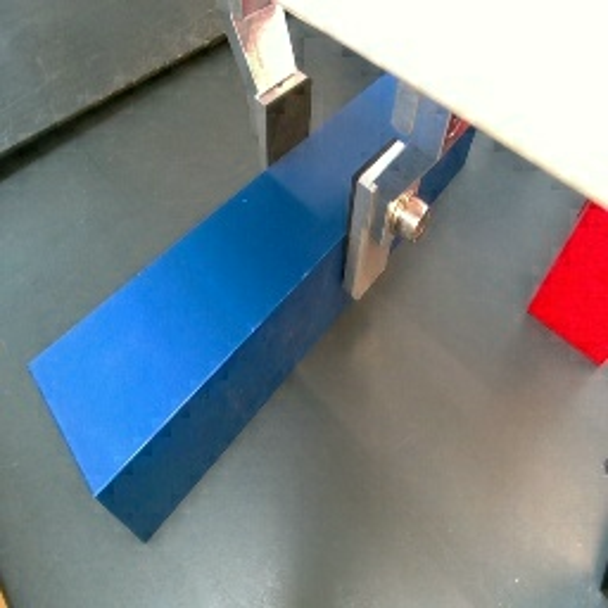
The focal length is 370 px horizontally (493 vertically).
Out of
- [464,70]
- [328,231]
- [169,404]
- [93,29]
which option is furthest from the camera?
[93,29]

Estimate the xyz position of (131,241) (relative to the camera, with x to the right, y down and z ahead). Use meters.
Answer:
(-0.077, -0.023, 0.172)

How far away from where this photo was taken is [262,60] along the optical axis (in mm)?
138

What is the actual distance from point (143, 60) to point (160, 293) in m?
0.155

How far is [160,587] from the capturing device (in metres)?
0.107

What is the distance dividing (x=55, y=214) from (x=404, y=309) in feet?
0.552

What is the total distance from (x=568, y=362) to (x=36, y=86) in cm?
26.9

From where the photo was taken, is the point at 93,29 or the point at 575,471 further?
the point at 93,29

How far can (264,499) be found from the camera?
11.9 cm

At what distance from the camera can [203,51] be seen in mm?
257

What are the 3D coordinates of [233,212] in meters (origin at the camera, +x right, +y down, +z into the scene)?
(-0.024, -0.027, 0.144)

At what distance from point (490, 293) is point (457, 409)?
0.158 feet

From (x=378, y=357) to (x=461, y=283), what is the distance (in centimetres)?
4.9

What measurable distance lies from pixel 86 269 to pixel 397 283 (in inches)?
5.39

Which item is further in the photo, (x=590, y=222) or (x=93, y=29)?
(x=93, y=29)

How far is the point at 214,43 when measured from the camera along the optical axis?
0.858 feet

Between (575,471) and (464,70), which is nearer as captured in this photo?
(464,70)

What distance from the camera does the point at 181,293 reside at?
4.90 inches

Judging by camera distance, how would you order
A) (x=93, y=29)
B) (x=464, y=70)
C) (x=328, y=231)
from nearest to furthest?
(x=464, y=70) → (x=328, y=231) → (x=93, y=29)

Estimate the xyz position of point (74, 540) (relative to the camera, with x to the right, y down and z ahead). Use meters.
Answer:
(-0.068, 0.054, 0.113)

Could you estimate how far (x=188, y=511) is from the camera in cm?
11.7

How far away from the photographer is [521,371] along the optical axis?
141mm

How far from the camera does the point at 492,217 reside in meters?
0.181
